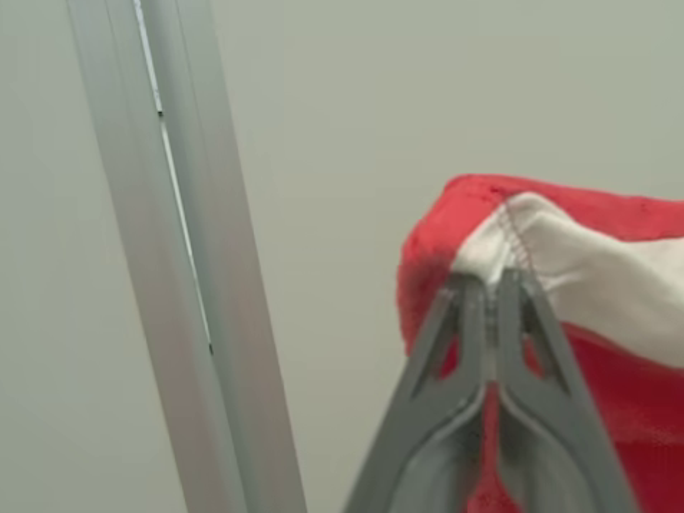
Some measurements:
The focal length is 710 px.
Q: The spot at pixel [465, 58] to the post at [181, 261], how far, in cm? Round it.
A: 24
Q: For this image, determine the depth of the spot at pixel [465, 58]. Report lengths in cm. Round it.
A: 49
Q: closer one? the post at [181, 261] / the spot at pixel [549, 32]
A: post at [181, 261]
Q: In this photo, does the spot at pixel [342, 55] lie less than 77 cm from the point the shot was taken from? True or false?
A: True
Q: From the viewpoint of this shot, is the spot at pixel [157, 457] under 70 cm away? True or false?
A: True
Q: How far does the spot at pixel [190, 45] lie from the point of view of this shot, in cm? Round it.
A: 41
Q: Based on this photo, what's the distance between the spot at pixel [190, 45] and the spot at pixel [221, 260], in cm? Round it.
A: 12
Q: Compute the depth of the spot at pixel [221, 260] in camera coordinates. Report lengths in cm. Round it.
A: 43
